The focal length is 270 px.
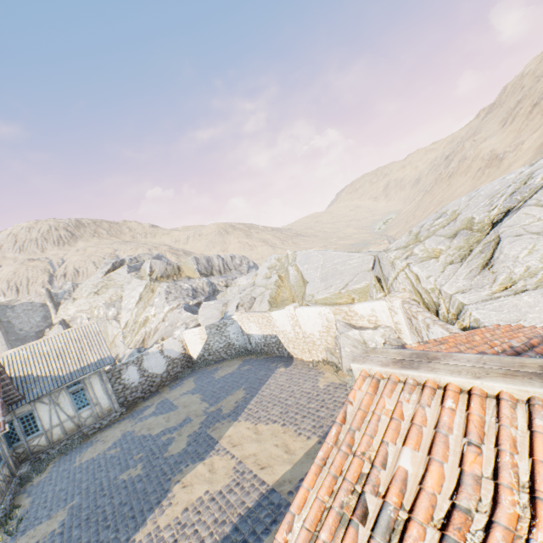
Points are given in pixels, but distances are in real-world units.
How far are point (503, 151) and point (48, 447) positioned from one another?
255 ft

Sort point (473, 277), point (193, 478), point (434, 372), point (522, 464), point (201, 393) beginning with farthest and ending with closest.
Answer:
point (201, 393), point (193, 478), point (473, 277), point (434, 372), point (522, 464)

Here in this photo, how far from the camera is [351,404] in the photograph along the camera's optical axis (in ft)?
9.59

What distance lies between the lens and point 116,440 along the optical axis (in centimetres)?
1430

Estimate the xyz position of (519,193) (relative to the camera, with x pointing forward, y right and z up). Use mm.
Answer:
(10516, 9612, 3007)

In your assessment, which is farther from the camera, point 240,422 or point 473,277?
point 240,422

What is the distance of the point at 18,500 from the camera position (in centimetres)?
1209

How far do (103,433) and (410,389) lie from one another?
19087 mm

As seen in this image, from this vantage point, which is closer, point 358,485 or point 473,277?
point 358,485

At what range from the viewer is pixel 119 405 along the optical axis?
17750 mm

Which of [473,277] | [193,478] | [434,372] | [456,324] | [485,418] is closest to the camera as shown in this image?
[485,418]

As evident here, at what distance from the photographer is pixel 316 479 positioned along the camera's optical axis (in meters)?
2.50

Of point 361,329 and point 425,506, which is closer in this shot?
point 425,506

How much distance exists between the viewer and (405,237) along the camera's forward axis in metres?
13.1

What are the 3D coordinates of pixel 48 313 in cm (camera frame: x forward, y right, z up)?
(4456, -3656, -689)

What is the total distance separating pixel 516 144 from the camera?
168 feet

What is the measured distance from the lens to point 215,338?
71.1 ft

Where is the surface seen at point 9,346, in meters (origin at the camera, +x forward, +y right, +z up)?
(40.25, -38.80, -11.13)

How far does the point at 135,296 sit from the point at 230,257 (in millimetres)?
16963

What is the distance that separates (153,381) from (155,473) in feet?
34.5

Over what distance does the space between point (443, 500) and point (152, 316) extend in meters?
34.3

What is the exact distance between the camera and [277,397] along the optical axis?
496 inches

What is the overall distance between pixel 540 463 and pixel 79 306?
5401 centimetres
